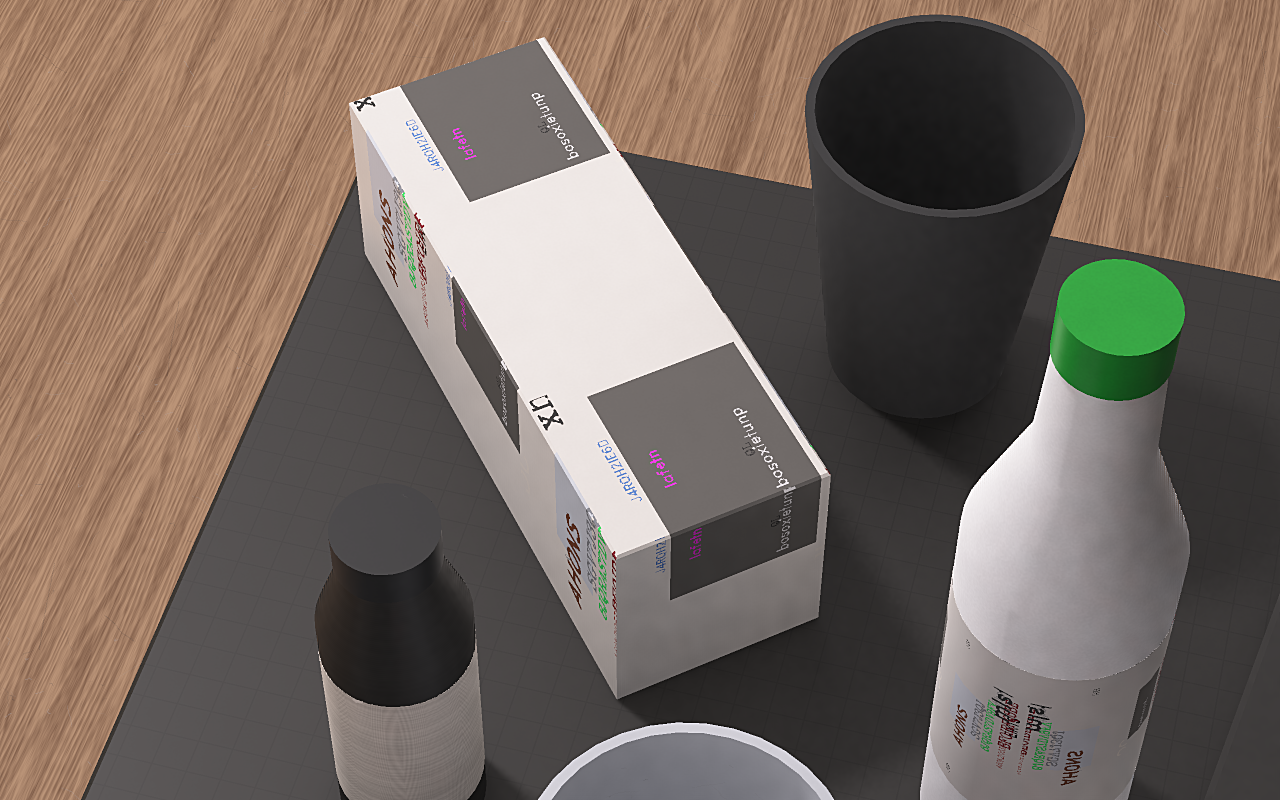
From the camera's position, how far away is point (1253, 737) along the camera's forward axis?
0.886m

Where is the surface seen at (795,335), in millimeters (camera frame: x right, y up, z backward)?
(52, 22, -995)

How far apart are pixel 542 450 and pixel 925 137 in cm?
17.7

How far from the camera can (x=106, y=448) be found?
1811 millimetres

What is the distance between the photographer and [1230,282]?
101.0 centimetres

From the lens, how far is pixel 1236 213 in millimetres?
1933

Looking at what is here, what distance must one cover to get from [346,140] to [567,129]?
103.9 centimetres

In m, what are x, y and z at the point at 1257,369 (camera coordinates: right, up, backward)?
(0.206, 0.010, -0.987)

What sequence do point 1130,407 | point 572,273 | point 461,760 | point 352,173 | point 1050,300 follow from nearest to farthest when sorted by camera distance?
point 1130,407 → point 461,760 → point 572,273 → point 1050,300 → point 352,173

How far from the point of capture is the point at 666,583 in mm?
869

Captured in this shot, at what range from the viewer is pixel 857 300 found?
36.67 inches

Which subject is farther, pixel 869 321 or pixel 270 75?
pixel 270 75

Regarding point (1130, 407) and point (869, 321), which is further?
point (869, 321)

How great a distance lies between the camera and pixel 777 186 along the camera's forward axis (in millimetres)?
1037

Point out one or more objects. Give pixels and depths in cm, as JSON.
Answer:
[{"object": "bottle", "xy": [399, 654], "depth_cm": 79.7}]

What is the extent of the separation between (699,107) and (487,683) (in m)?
1.121

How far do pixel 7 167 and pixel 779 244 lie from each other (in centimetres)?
104.9

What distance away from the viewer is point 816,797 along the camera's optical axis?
75.7 cm
